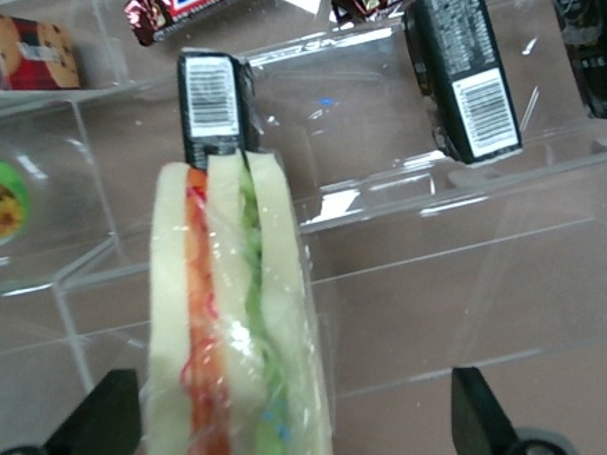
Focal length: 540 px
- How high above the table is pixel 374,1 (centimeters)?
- 3.9 cm
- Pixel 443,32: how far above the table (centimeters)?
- 13.8 cm
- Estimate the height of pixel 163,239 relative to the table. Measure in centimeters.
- 17.8 cm
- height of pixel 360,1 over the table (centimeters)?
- 3.8 cm
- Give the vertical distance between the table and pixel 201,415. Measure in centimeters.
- 21.9 cm
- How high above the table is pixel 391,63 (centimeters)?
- 0.0 cm
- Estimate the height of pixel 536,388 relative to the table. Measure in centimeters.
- 0.0 cm
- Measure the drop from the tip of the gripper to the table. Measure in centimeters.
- 21.2 cm
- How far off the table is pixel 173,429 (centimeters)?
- 22.2 cm
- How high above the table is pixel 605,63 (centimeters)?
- 12.5 cm
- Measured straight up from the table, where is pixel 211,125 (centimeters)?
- 14.0 cm
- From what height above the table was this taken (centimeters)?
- 35.7 cm
